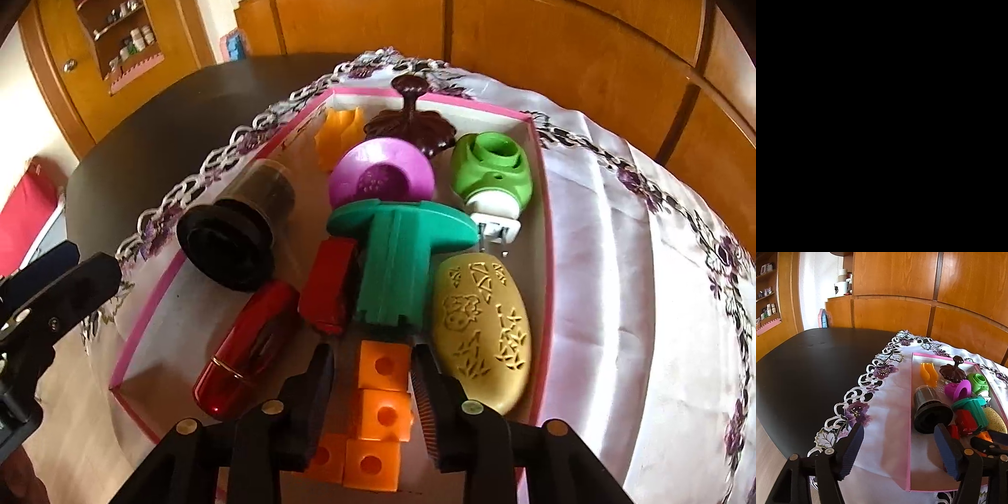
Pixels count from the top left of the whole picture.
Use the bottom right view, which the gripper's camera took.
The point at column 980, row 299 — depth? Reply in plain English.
From the lens, the point at column 980, row 299 is about 32.8 cm away.
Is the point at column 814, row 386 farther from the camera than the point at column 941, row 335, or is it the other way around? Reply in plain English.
Ranking the point at column 814, row 386 and the point at column 941, row 335 by depth, the farther comes out as the point at column 941, row 335.
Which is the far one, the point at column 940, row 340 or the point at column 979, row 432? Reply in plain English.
From the camera's viewpoint, the farther of the point at column 940, row 340 and the point at column 979, row 432 is the point at column 940, row 340.
